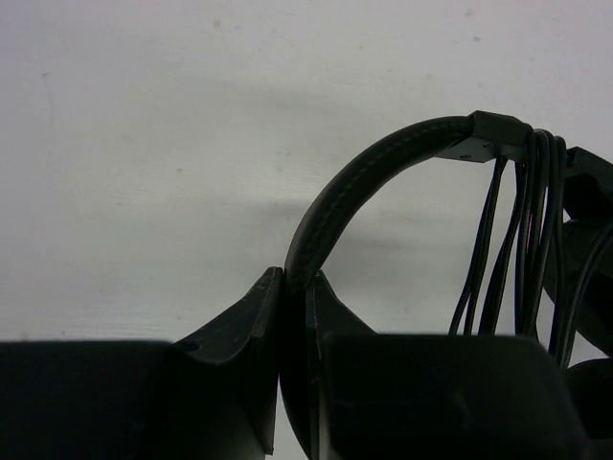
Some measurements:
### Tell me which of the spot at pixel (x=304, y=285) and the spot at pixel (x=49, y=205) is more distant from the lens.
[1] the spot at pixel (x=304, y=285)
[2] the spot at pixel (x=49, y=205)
[2]

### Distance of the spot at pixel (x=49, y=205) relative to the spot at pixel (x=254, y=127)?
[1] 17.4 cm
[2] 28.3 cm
[1]

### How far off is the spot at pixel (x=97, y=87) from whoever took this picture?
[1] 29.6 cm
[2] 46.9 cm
[1]

